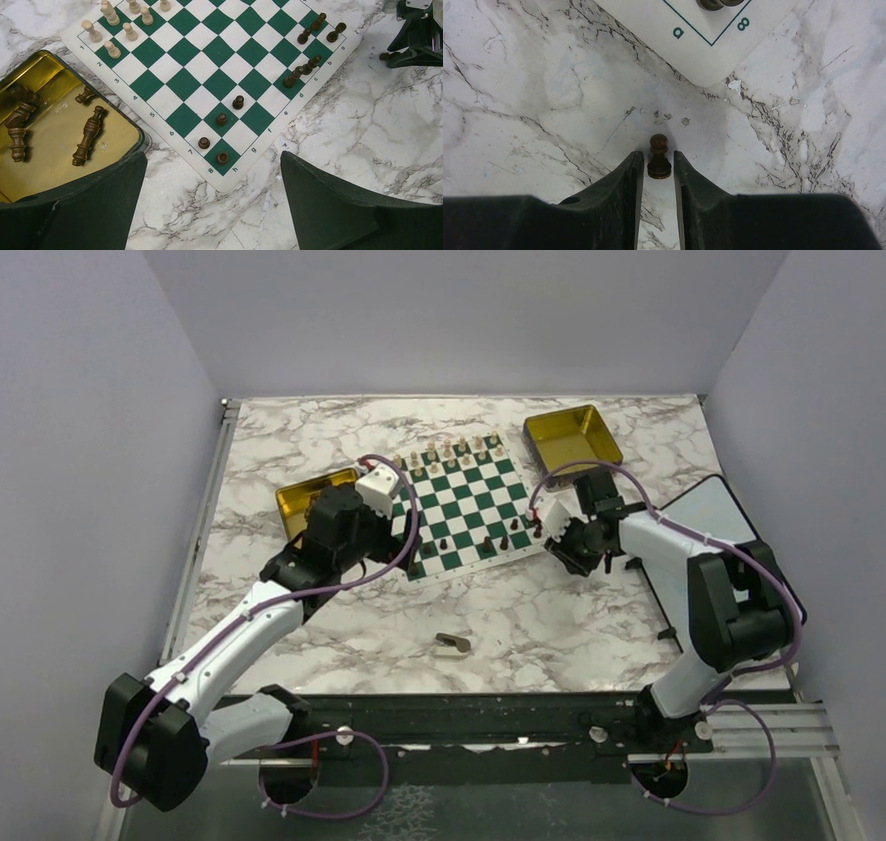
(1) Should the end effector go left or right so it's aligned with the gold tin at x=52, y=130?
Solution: left
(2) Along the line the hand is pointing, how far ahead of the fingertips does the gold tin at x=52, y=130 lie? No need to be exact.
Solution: 0.11 metres
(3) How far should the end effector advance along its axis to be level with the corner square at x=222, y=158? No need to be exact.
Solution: 0.08 metres
